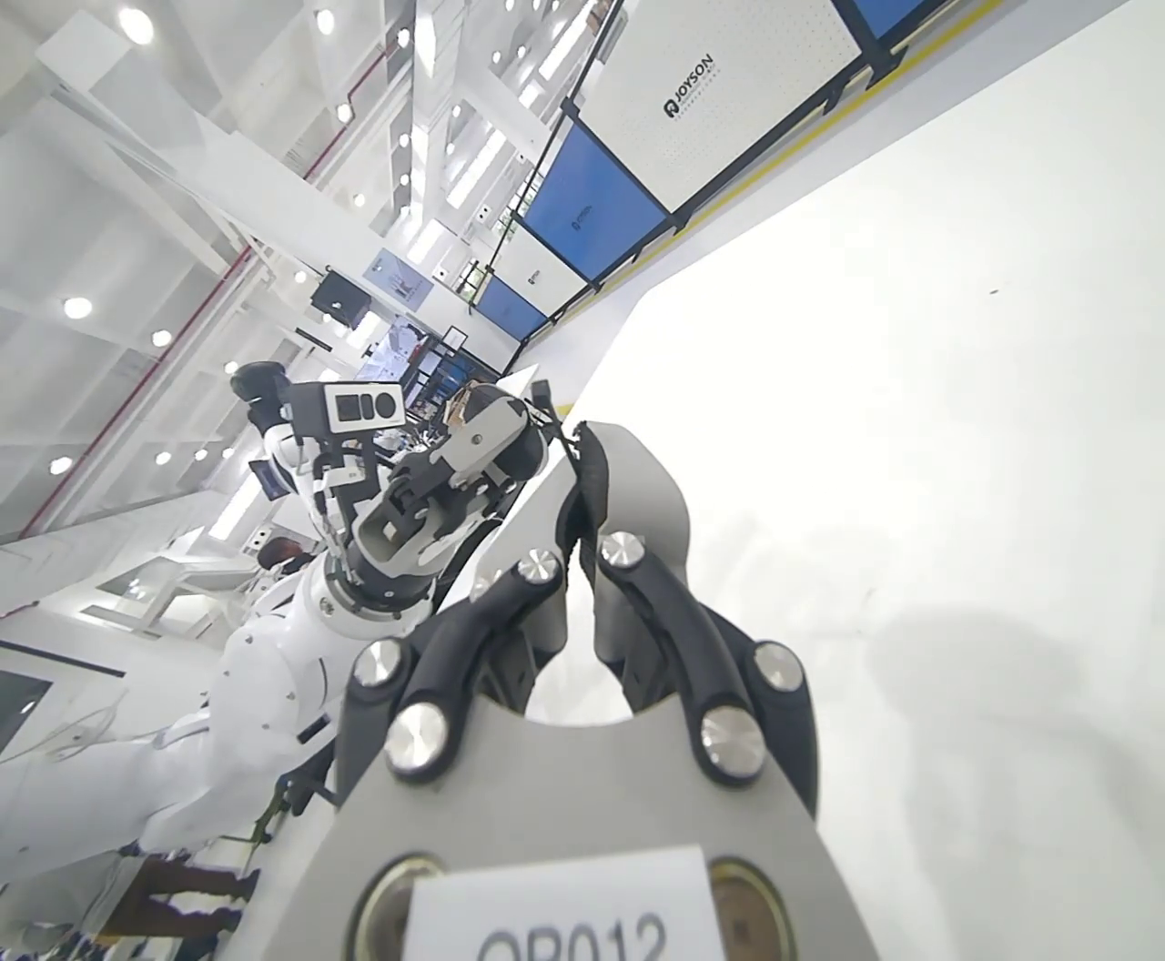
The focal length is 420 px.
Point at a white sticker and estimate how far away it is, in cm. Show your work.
Location: (644, 905)
Opposite edges: (410, 903), (713, 903)
Span in pixels = 713 - 410 = 303 px
Actual span ~ 3.3 cm
Distance from the camera = focal length * actual span / span in pixels = 420 * 3.3 / 303 = 4.6 cm
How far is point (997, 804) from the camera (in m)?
0.13
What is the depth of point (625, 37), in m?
1.99
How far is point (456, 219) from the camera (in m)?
5.48
